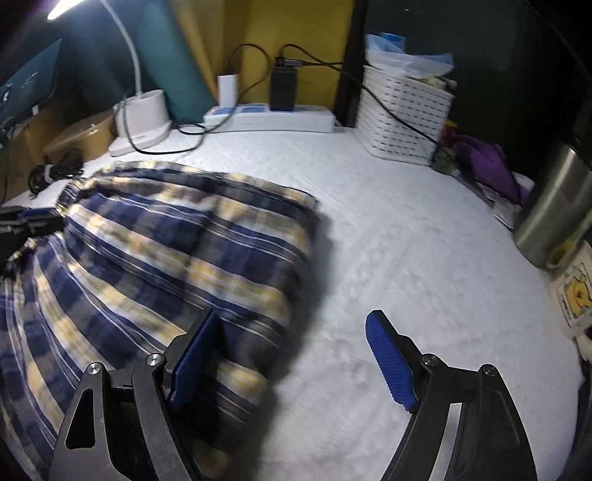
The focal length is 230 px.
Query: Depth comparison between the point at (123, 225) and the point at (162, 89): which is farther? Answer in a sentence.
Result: The point at (162, 89) is the farther one.
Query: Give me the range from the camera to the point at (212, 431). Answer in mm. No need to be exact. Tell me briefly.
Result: 75 mm or so.
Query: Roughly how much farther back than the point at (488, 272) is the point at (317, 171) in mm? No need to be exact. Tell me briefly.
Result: Roughly 71 mm farther from the camera.
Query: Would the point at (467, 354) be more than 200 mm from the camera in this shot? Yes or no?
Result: No.
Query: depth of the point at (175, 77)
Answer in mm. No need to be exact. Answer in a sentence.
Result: I'd say 222 mm.
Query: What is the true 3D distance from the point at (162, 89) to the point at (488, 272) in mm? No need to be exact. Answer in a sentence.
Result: It's about 484 mm.
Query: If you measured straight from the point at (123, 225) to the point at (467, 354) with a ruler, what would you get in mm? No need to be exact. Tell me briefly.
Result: About 241 mm, straight-line.
